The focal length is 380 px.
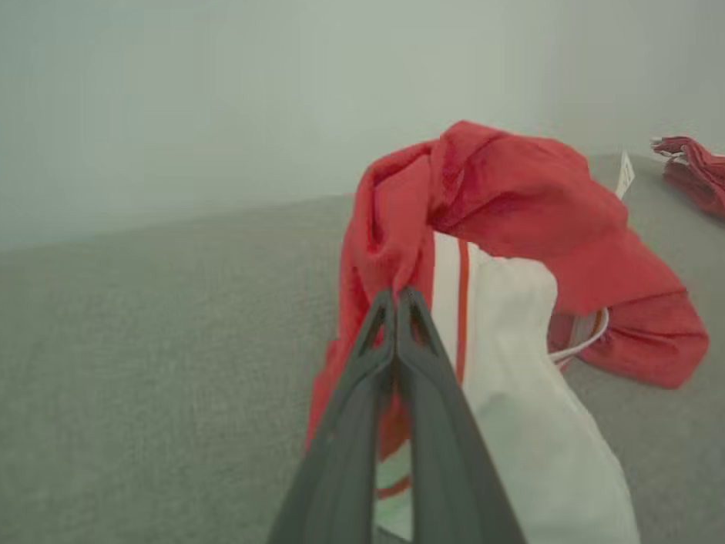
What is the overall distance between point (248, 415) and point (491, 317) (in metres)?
0.11

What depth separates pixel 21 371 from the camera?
0.18 meters

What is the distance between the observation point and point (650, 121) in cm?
69.5

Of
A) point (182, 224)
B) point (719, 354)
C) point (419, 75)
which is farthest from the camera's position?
point (419, 75)

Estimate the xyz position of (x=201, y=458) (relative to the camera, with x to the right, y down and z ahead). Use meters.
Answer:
(-0.065, 0.075, 0.151)

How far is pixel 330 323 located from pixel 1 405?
0.498ft

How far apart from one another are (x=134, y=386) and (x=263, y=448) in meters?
0.07

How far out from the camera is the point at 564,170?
0.16m

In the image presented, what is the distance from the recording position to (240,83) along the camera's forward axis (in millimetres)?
403

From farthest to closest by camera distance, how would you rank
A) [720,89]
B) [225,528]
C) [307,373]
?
[720,89], [307,373], [225,528]

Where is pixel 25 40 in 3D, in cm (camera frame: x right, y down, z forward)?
(-28.0, -19.3, 32.2)

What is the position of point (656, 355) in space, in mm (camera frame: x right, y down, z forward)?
(153, 43, 179)

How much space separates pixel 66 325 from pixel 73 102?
26.1cm

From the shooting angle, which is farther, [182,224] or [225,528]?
[182,224]

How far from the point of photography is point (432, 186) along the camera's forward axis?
0.480ft

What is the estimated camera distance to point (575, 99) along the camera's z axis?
0.59m

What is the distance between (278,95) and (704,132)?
959 mm

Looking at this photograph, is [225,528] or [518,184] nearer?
[225,528]

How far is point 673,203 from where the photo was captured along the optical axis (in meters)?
0.38

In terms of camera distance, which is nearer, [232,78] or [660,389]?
[660,389]

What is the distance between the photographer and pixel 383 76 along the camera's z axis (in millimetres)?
457

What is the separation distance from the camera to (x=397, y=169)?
151 mm

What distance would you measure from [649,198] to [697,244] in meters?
0.09
